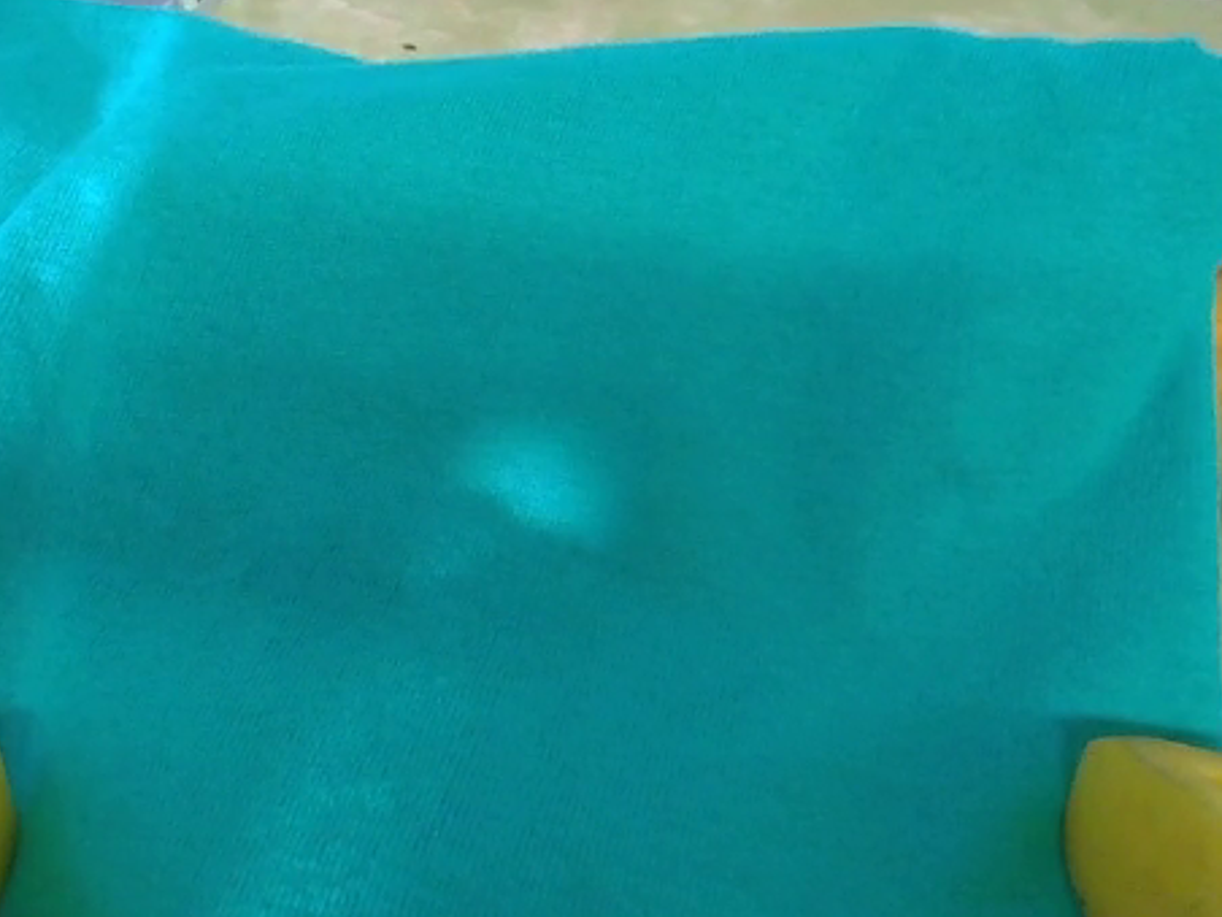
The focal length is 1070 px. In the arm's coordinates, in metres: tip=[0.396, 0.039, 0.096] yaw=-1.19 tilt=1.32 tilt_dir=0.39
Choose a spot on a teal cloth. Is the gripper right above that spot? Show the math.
Teal cloth: pixel (539, 545)
Where the gripper would land: (536, 733)
Error right in the image ≈ 0.000 m
Error up in the image ≈ 0.017 m
Image right, in the arm's axes = (cos(yaw), sin(yaw)) = (cos(-1.19), sin(-1.19)) = (0.372, -0.928)
Image up, in the arm's axes = (-sin(yaw), cos(yaw)) = (0.928, 0.372)
Move = error right * image right + error up * image up = 0.000 * (0.372, -0.928) + 0.017 * (0.928, 0.372) = (0.016, 0.006) m
New position = tip + move = (0.396, 0.039) + (0.016, 0.006) = (0.412, 0.045) m
Distance to move = sqrt(0.016^2 + 0.006^2) = 0.017 m
Lined up (within 0.02 m)? 0.017 < 0.02, so yes
